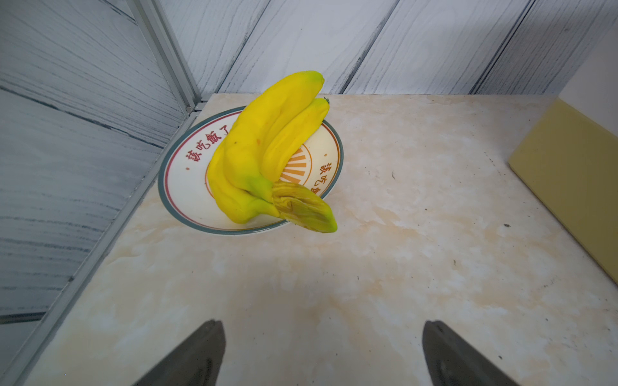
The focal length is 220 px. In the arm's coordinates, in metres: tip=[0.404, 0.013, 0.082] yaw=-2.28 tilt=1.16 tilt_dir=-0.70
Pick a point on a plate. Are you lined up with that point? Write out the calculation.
Plate: at (312, 169)
Going straight down, the gripper lands at: (318, 353)
Offset right in the picture ≈ -0.005 m
Offset up in the picture ≈ 0.164 m
Picture right, in the arm's axes = (cos(yaw), sin(yaw)) = (cos(-2.28), sin(-2.28)) = (-0.651, -0.759)
Picture up, in the arm's axes = (-sin(yaw), cos(yaw)) = (0.759, -0.651)
Move = offset right × picture right + offset up × picture up = -0.005 × (-0.651, -0.759) + 0.164 × (0.759, -0.651) = (0.128, -0.103) m
New position = tip + move = (0.404, 0.013) + (0.128, -0.103) = (0.532, -0.090) m
Length of the move = √(0.128² + (-0.103)²) = 0.164 m
Lined up (within 0.02 m)? 0.164 ≥ 0.02, so no
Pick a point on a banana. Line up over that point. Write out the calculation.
Banana: at (303, 125)
Going straight down, the gripper lands at: (318, 353)
Offset right in the picture ≈ -0.015 m
Offset up in the picture ≈ 0.199 m
Picture right, in the arm's axes = (cos(yaw), sin(yaw)) = (cos(-2.28), sin(-2.28)) = (-0.651, -0.759)
Picture up, in the arm's axes = (-sin(yaw), cos(yaw)) = (0.759, -0.651)
Move = offset right × picture right + offset up × picture up = -0.015 × (-0.651, -0.759) + 0.199 × (0.759, -0.651) = (0.161, -0.118) m
New position = tip + move = (0.404, 0.013) + (0.161, -0.118) = (0.565, -0.105) m
Length of the move = √(0.161² + (-0.118)²) = 0.200 m
Lined up already (within 0.02 m)? 0.200 ≥ 0.02, so no
